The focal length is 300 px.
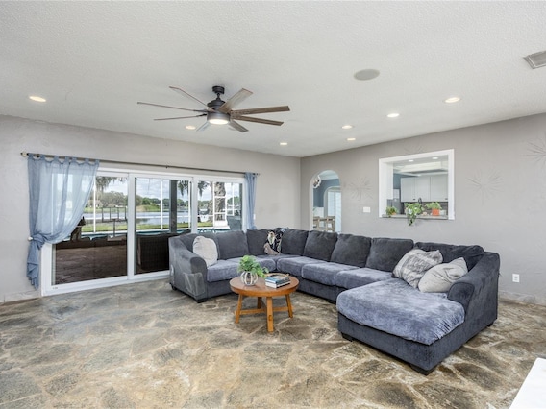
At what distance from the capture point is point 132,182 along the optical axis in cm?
536

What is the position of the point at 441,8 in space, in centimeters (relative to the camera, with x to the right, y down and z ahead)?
(110, -127, 192)

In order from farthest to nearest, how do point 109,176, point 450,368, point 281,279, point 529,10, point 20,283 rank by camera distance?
point 109,176
point 20,283
point 281,279
point 450,368
point 529,10

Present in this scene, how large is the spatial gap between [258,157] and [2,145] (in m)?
4.39

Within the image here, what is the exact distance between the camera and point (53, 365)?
8.56 feet

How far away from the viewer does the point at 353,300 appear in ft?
9.48

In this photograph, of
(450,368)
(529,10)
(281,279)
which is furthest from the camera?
(281,279)

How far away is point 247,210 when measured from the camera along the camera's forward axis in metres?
6.77

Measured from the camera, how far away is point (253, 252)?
5449 mm

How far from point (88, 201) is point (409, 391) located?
16.7ft

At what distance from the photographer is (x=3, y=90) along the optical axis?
3.40 meters

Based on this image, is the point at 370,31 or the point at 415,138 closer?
the point at 370,31

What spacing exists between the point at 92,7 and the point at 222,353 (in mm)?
2834

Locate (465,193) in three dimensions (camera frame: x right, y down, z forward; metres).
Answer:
(3.10, -0.18, 4.75)

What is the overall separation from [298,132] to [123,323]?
12.5 feet

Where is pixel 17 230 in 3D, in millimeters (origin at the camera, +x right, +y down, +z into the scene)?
(-3651, 378, 4411)

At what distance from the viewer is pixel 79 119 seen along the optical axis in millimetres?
4475

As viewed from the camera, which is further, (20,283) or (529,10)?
(20,283)

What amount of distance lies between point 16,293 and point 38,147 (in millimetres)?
2130

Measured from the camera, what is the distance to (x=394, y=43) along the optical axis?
234cm

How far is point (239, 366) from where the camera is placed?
2.54 m

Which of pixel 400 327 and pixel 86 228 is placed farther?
pixel 86 228

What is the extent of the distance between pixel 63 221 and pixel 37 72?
8.19 feet
